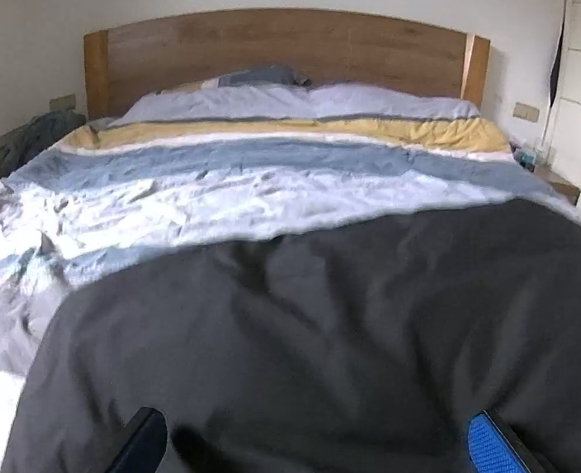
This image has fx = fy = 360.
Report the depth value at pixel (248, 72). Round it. ~144 centimeters
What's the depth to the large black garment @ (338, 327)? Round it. ~14 centimeters
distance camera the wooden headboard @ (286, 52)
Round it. ~145 centimeters
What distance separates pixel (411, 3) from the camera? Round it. ~135 centimeters
